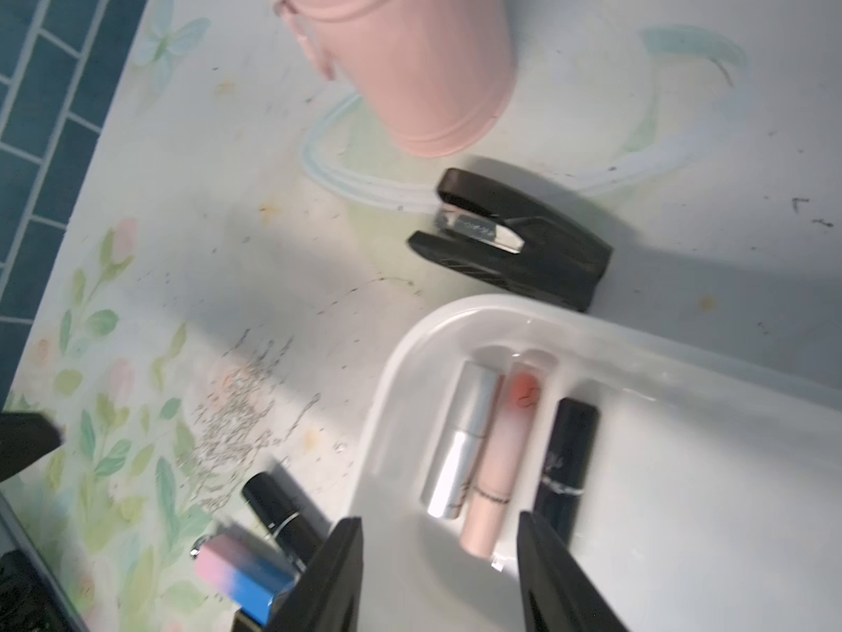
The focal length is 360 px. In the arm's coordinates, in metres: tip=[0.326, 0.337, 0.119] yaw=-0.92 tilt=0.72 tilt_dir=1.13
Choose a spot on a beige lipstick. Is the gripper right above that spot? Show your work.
Beige lipstick: at (518, 400)
Spot straight below the gripper: (499, 465)
Offset right in the picture ≈ 0.010 m
Offset up in the picture ≈ 0.030 m
Picture right, in the arm's axes = (cos(yaw), sin(yaw)) = (cos(-0.92), sin(-0.92)) = (0.606, -0.796)
Picture up, in the arm's axes = (-sin(yaw), cos(yaw)) = (0.796, 0.606)
Move = offset right * picture right + offset up * picture up = 0.010 * (0.606, -0.796) + 0.030 * (0.796, 0.606) = (0.030, 0.010) m
Goal = tip + move = (0.326, 0.337) + (0.030, 0.010) = (0.356, 0.347) m
Distance to move = sqrt(0.030^2 + 0.010^2) = 0.032 m
Lined up (within 0.02 m)? 0.032 >= 0.02, so no
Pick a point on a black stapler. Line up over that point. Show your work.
Black stapler: at (504, 240)
Spot straight below the gripper: (499, 465)
Offset right in the picture ≈ 0.007 m
Offset up in the picture ≈ 0.105 m
Picture right, in the arm's axes = (cos(yaw), sin(yaw)) = (cos(-0.92), sin(-0.92)) = (0.606, -0.796)
Picture up, in the arm's axes = (-sin(yaw), cos(yaw)) = (0.796, 0.606)
Move = offset right * picture right + offset up * picture up = 0.007 * (0.606, -0.796) + 0.105 * (0.796, 0.606) = (0.088, 0.058) m
Goal = tip + move = (0.326, 0.337) + (0.088, 0.058) = (0.414, 0.395) m
Distance to move = sqrt(0.088^2 + 0.058^2) = 0.105 m
Lined up to begin with (within 0.02 m)? 0.105 >= 0.02, so no
